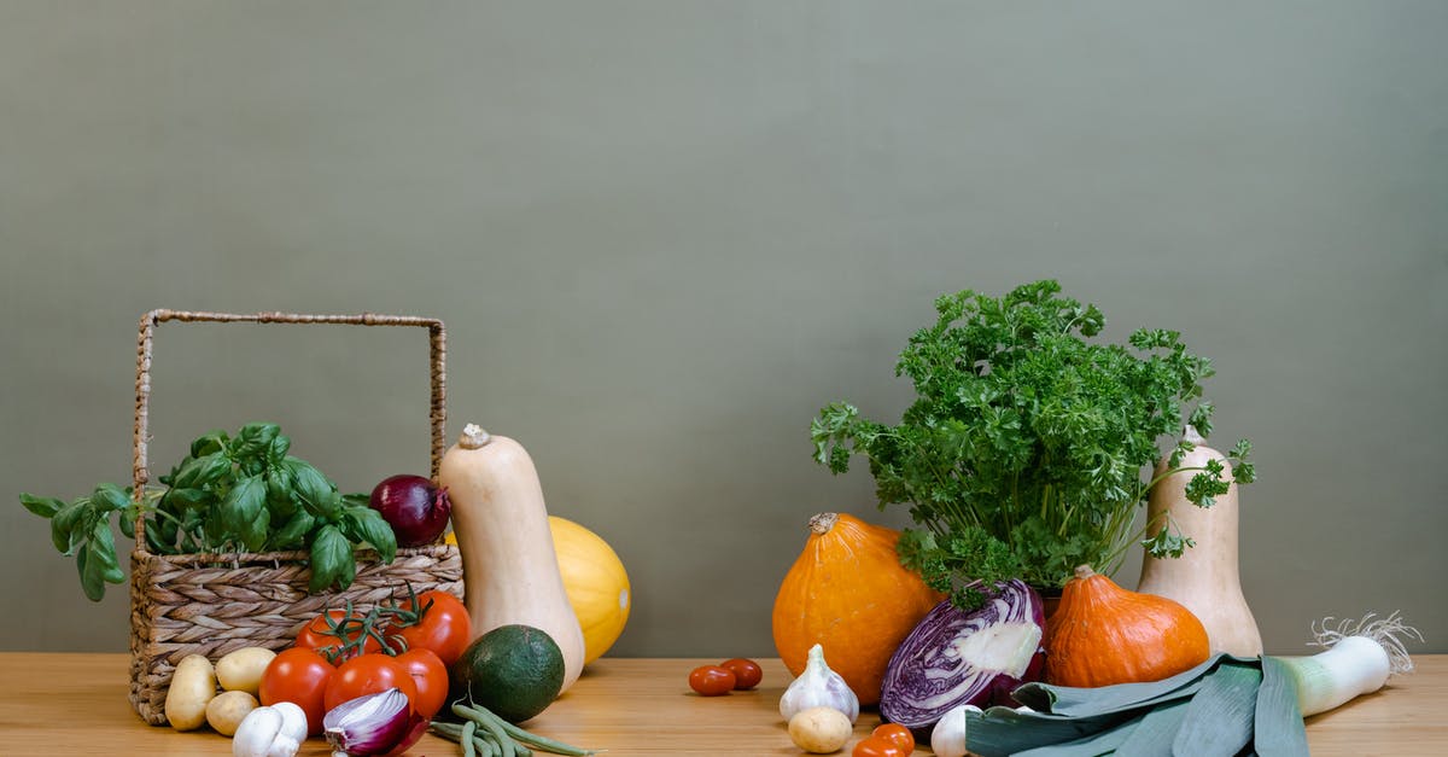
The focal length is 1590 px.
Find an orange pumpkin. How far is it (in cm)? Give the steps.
Position in the image: (848, 603)
Edges: (853, 517), (860, 704)
Size in pixels = sqrt((860 - 853)^2 + (704 - 517)^2) = 187 px
Real size: about 16.8 cm
Depth = focal length * real size / size in pixels = 1590 * 16.8 / 187 = 142.8 cm
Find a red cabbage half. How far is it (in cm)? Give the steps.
Position in the image: (963, 656)
Edges: (881, 711), (1043, 605)
Size in pixels = sqrt((1043 - 881)^2 + (711 - 605)^2) = 194 px
Real size: about 16.3 cm
Depth = focal length * real size / size in pixels = 1590 * 16.3 / 194 = 133.6 cm
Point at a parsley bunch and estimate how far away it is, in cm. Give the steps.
Position in the image: (1031, 441)
Edges: (823, 463), (1209, 415)
Size in pixels = sqrt((1209 - 823)^2 + (463 - 415)^2) = 389 px
Real size: about 34.6 cm
Depth = focal length * real size / size in pixels = 1590 * 34.6 / 389 = 141.4 cm
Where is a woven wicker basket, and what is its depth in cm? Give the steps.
Position in the image: (255, 581)
Edges: (130, 702), (443, 331)
Size in pixels = sqrt((443 - 130)^2 + (702 - 331)^2) = 485 px
Real size: about 41.3 cm
Depth = focal length * real size / size in pixels = 1590 * 41.3 / 485 = 135.4 cm
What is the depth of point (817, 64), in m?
1.681
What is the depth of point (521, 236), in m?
1.676
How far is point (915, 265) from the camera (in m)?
1.677
